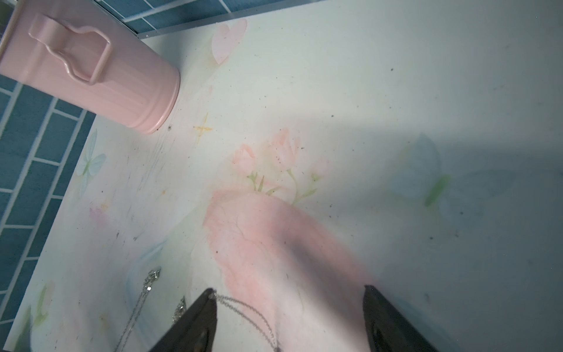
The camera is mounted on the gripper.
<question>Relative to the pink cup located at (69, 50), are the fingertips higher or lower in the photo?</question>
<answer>Lower.</answer>
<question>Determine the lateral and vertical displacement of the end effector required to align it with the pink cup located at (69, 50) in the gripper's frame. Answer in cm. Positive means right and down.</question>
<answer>(-17.5, -10.6)</answer>
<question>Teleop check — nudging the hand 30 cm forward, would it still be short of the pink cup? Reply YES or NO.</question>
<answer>NO.</answer>
